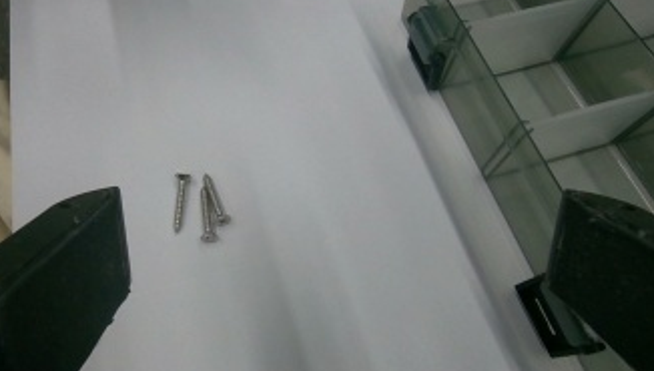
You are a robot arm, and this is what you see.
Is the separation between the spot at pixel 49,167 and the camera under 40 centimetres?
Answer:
Yes
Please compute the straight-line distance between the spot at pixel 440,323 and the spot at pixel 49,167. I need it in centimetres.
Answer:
~17.4 centimetres
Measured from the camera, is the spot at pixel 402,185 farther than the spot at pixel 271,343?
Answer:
Yes
